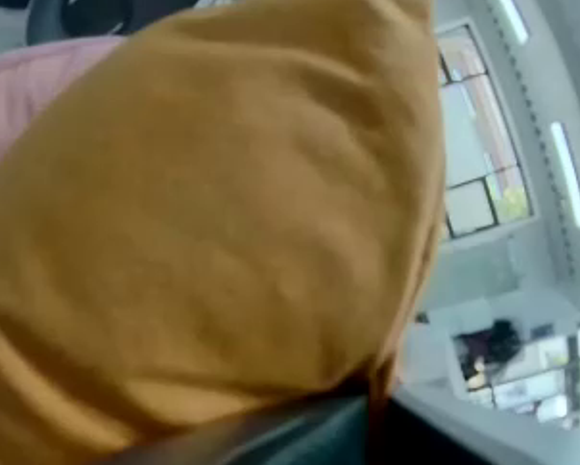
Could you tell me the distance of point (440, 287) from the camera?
4.035 m

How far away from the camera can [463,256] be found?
3797 mm

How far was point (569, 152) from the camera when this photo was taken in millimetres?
1993

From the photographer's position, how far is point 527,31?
1.969m

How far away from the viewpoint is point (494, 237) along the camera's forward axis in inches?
139.27

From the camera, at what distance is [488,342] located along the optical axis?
3.673 m
